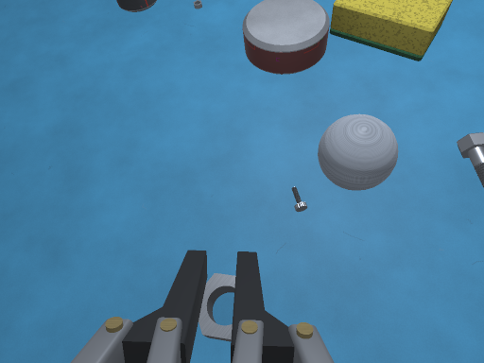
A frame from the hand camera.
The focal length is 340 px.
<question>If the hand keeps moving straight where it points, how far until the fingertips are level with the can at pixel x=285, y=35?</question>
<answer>about 9.1 inches</answer>
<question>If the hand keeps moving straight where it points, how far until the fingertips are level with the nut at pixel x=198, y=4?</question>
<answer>about 13.6 inches</answer>
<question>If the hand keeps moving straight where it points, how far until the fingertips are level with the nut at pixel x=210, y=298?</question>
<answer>about 2.6 inches</answer>
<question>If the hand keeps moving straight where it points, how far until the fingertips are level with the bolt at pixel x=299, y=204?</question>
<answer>about 4.8 inches</answer>
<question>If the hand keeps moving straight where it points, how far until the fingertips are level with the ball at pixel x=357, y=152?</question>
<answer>about 4.1 inches</answer>
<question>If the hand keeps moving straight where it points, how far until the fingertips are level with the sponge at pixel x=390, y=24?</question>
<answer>about 9.3 inches</answer>
